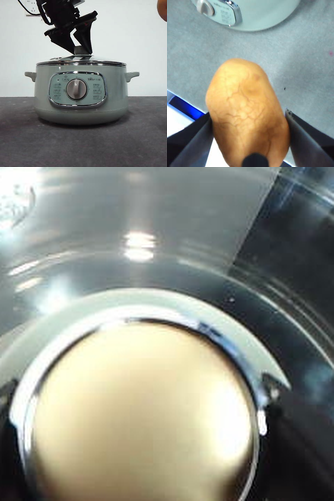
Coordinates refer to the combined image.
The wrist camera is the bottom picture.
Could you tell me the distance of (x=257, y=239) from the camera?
22.9 cm

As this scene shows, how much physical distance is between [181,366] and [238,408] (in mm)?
13

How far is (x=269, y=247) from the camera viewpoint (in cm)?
22.9

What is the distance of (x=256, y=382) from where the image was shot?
0.439 ft

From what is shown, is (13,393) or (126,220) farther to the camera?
(126,220)

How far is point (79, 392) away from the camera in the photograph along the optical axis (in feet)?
0.418

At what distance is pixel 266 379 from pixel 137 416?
0.107 ft

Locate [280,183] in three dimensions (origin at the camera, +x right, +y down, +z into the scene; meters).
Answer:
(0.038, -0.050, 0.216)

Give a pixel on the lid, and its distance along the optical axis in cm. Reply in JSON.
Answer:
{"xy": [28, 221], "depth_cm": 21.5}

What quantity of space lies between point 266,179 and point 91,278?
0.224 ft

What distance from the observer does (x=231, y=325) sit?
0.163m

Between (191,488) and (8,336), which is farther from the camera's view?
(8,336)

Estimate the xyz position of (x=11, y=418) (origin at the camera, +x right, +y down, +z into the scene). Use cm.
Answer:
(-3.0, 1.6, 13.0)

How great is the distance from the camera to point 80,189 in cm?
21.5

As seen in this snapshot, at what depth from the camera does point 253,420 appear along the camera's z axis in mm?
131

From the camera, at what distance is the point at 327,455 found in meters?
0.121

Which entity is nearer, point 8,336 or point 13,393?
point 13,393

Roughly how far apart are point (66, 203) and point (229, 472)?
0.399 feet
